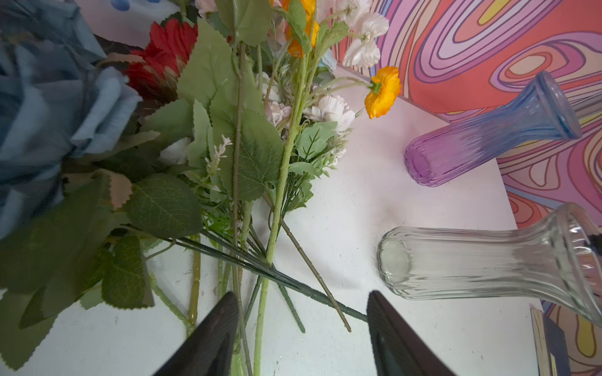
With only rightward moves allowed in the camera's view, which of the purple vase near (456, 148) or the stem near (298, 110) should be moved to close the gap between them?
The stem
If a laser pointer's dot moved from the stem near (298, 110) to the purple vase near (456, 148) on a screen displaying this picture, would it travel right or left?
Right
